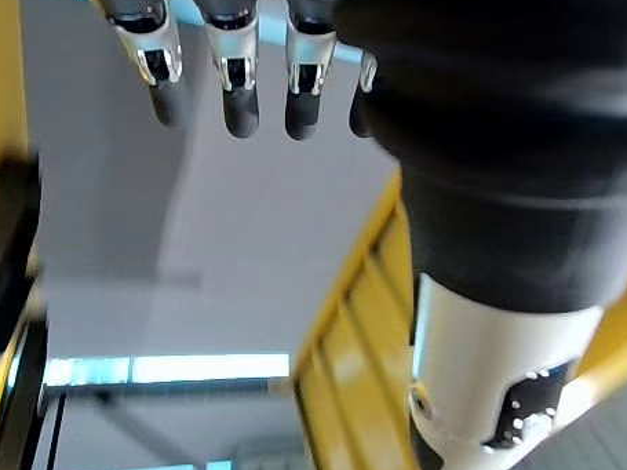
1. What's the camera's distance to the point at (425, 378)? (Unit: centimetres) Just the number.
9.1
2. What's the camera's distance to the point at (568, 312)? (Unit: centimetres) Just the number.
6.9
3. Looking at this photo, what's the depth of the point at (142, 57)? (Unit: centimetres) Just the number.
15.7
4. Tell me the distance between the camera and the point at (478, 251). (Unit: centimetres) Just the number.
6.7
5. How far is the point at (159, 8) from where the picture was taken? (Unit: centimetres) Just the number.
12.9
6. How far is the point at (527, 434) from me, looking through this camera? (Unit: centimetres) Just the number.
9.3
7. How far off is the point at (582, 317) from whoever took this picture? (Unit: centimetres) Just the number.
7.1
